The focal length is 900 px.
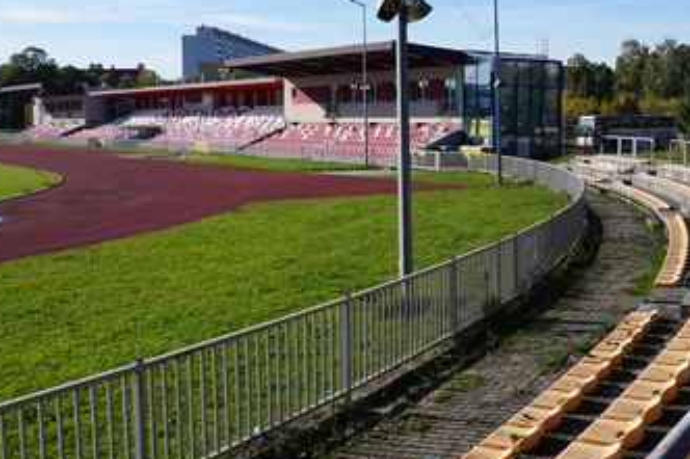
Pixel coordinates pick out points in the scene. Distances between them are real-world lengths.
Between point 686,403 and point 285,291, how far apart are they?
7801 mm

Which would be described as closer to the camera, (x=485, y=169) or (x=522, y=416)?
(x=522, y=416)

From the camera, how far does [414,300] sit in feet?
33.1

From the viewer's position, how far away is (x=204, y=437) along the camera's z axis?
23.2 ft

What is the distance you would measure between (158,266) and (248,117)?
62.8 metres

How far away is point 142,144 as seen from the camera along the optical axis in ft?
258

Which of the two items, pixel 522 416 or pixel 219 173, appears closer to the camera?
pixel 522 416

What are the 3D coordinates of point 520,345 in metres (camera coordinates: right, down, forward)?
(2.17, 1.43, 10.95)

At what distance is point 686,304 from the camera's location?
11.4 meters

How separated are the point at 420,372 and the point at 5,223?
63.4 ft

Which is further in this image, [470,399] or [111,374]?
[470,399]

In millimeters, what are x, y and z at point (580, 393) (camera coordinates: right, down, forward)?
(2167, 1509, 8118)

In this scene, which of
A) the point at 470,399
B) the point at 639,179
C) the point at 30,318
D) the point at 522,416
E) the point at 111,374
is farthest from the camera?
the point at 639,179

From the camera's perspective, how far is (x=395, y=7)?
1214 centimetres

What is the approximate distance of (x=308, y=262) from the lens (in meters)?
17.4

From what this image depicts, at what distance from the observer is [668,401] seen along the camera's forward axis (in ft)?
24.8

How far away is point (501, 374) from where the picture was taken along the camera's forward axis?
973cm

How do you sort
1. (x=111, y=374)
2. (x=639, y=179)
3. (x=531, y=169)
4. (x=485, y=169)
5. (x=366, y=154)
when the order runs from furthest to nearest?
(x=366, y=154)
(x=485, y=169)
(x=531, y=169)
(x=639, y=179)
(x=111, y=374)

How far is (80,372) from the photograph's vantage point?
33.5 feet

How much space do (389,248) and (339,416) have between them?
10.7 meters

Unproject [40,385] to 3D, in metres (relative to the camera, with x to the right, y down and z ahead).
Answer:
(-3.20, 1.65, 9.87)

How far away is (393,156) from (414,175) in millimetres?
7504

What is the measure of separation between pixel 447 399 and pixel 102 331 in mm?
5368
